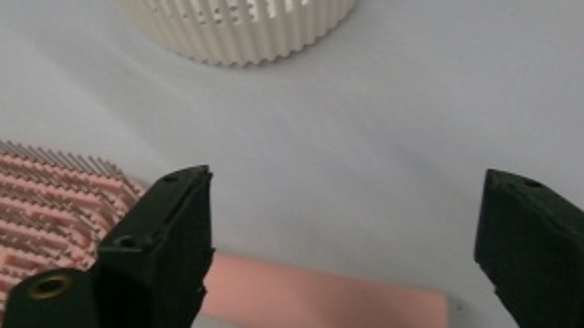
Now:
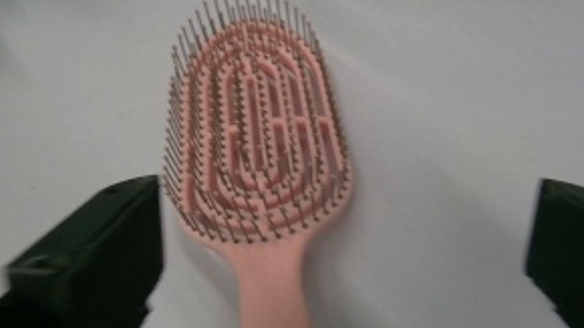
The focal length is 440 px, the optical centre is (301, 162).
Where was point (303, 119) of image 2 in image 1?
hidden
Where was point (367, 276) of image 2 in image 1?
out of view
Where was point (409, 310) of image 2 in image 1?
out of view
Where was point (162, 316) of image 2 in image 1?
out of view
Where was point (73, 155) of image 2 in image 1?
out of view
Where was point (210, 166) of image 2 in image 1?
out of view
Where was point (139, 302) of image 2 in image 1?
on the gripper
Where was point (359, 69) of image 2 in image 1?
hidden
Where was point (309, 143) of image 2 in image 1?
hidden
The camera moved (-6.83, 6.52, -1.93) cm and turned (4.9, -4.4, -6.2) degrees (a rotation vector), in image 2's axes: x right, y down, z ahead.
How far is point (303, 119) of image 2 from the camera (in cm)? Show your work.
Match in image 1: hidden, so can't triangulate
Depth ~ 18.5 cm
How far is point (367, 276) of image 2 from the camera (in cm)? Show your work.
Match in image 1: out of view, so can't triangulate
Depth ~ 15.6 cm
